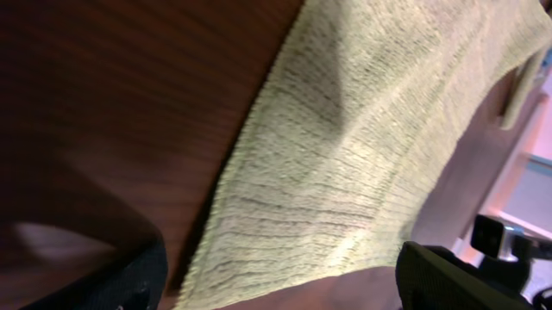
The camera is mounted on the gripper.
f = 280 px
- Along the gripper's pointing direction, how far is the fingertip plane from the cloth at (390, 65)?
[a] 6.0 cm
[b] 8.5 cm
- [b] 8.5 cm
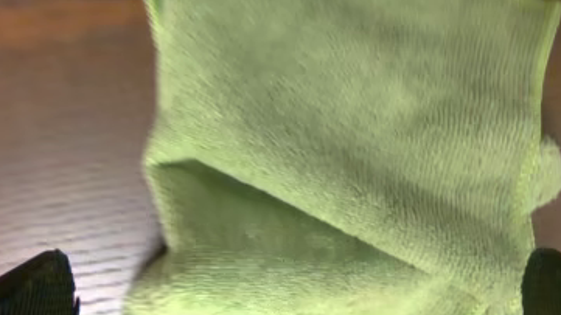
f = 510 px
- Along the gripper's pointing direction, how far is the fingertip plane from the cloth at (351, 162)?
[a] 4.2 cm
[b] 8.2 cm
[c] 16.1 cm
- [b] 8.2 cm
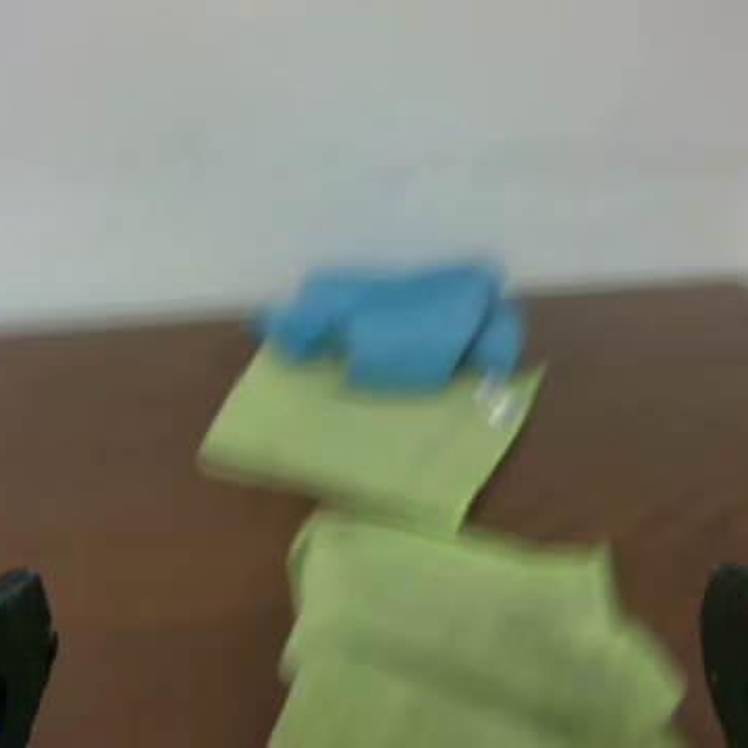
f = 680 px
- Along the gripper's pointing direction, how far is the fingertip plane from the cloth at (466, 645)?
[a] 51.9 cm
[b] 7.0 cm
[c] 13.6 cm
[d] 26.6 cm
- [c] 13.6 cm
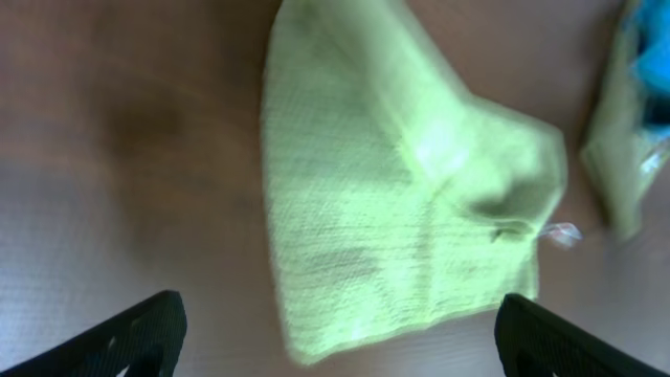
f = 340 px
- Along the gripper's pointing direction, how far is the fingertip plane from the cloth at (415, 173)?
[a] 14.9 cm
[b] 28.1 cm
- [a] 14.9 cm
